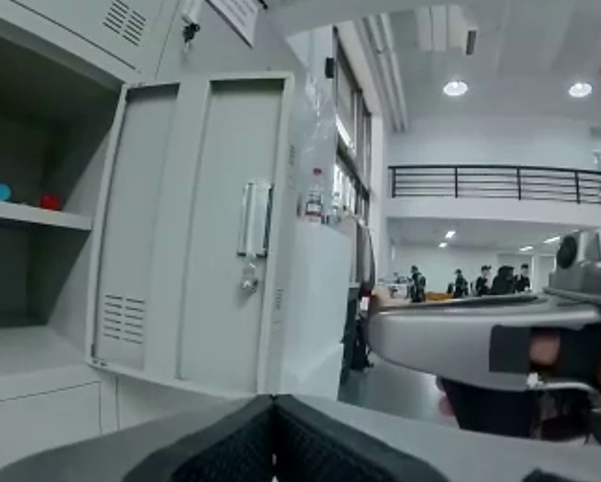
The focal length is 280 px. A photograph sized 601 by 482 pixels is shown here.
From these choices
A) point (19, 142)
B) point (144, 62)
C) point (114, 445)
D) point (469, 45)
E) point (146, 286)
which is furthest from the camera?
point (469, 45)

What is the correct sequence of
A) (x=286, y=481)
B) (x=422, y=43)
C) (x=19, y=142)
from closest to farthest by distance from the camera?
(x=286, y=481) < (x=19, y=142) < (x=422, y=43)

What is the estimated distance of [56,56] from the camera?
26.0cm

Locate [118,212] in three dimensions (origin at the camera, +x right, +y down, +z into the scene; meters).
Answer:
(-0.252, -0.044, 0.345)

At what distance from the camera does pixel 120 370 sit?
303mm

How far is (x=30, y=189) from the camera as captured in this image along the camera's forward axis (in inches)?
19.14

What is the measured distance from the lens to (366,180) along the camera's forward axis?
19.166 ft

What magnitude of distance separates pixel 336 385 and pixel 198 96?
4.192ft

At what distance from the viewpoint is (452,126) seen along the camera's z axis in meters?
6.445

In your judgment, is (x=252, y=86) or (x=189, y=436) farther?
(x=252, y=86)

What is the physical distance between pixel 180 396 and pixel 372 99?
6.532 m

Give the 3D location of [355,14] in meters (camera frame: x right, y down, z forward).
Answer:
(0.372, -1.413, 1.513)

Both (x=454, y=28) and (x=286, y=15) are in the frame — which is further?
(x=454, y=28)

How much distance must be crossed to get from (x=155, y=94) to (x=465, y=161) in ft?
24.190

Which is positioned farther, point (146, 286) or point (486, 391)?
point (146, 286)

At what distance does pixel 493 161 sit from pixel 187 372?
24.623 feet

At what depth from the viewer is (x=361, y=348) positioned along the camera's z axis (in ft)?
7.886

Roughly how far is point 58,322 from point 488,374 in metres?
0.608

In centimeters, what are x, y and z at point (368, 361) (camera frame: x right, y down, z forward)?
(64.5, 110.1, 245.6)

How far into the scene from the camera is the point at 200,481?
54 millimetres

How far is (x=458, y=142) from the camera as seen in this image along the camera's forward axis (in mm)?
6345

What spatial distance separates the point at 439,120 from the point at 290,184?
773.8 cm

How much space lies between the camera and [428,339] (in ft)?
0.357
